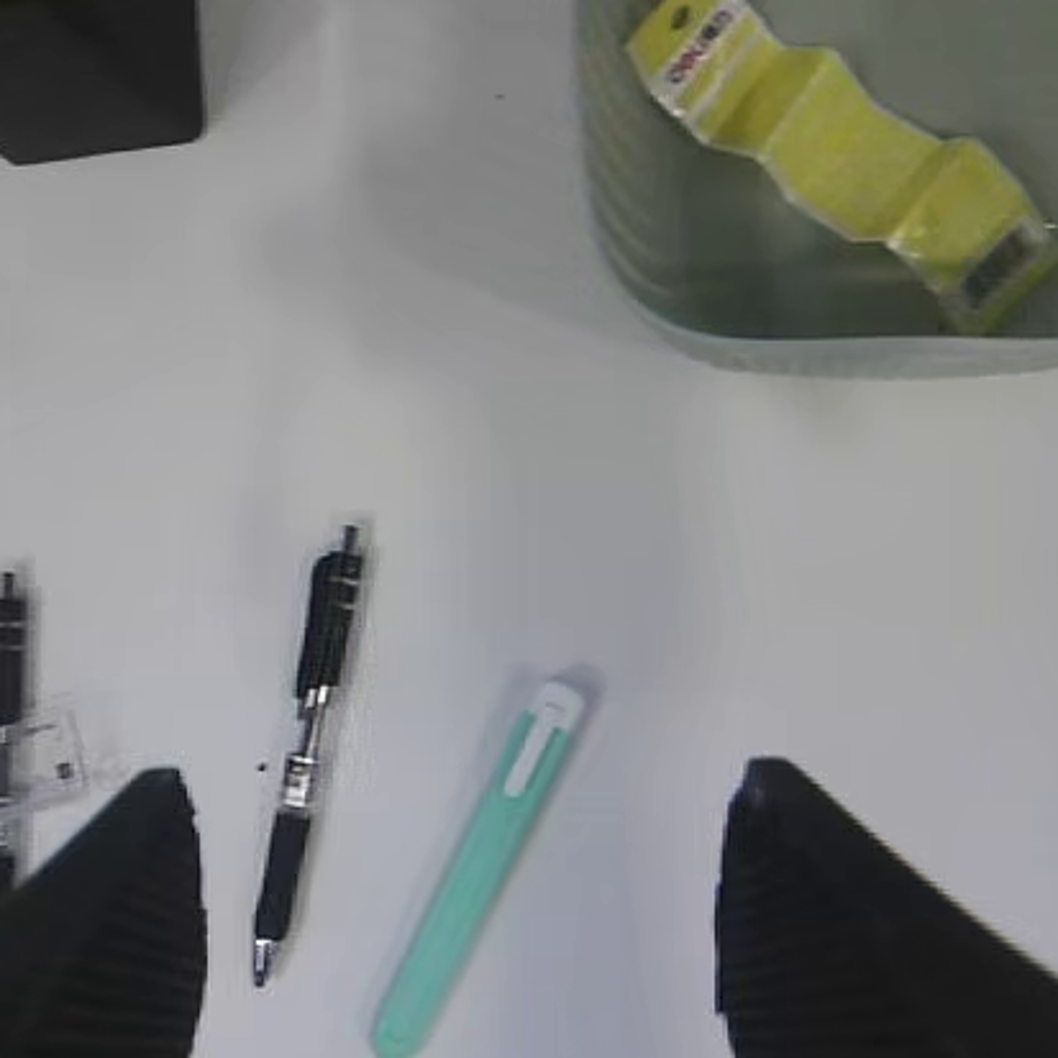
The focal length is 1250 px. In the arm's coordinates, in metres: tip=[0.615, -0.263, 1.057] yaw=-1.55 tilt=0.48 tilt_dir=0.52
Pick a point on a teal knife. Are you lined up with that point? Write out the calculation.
Teal knife: pixel (541, 739)
Spot straight below the gripper: (647, 611)
Gap right in the image ≈ -0.031 m
Gap up in the image ≈ -0.037 m
Image right, in the arm's axes = (cos(yaw), sin(yaw)) = (cos(-1.55), sin(-1.55)) = (0.021, -1.000)
Image up, in the arm's axes = (-sin(yaw), cos(yaw)) = (1.000, 0.021)
Move = gap right × image right + gap up × image up = -0.031 × (0.021, -1.000) + (-0.037) × (1.000, 0.021) = (-0.038, 0.030) m
New position = tip + move = (0.615, -0.263) + (-0.038, 0.030) = (0.577, -0.233) m
Distance to move = √((-0.038)² + 0.030²) = 0.048 m
Lined up (within 0.02 m)? 0.048 ≥ 0.02, so no
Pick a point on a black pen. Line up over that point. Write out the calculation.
Black pen: pixel (336, 575)
Spot straight below the gripper: (647, 611)
Gap right in the image ≈ -0.096 m
Gap up in the image ≈ 0.012 m
Image right, in the arm's axes = (cos(yaw), sin(yaw)) = (cos(-1.55), sin(-1.55)) = (0.021, -1.000)
Image up, in the arm's axes = (-sin(yaw), cos(yaw)) = (1.000, 0.021)
Move = gap right × image right + gap up × image up = -0.096 × (0.021, -1.000) + 0.012 × (1.000, 0.021) = (0.010, 0.096) m
New position = tip + move = (0.615, -0.263) + (0.010, 0.096) = (0.625, -0.167) m
Distance to move = √(0.010² + 0.096²) = 0.097 m
Lined up before moving (within 0.02 m)? 0.097 ≥ 0.02, so no
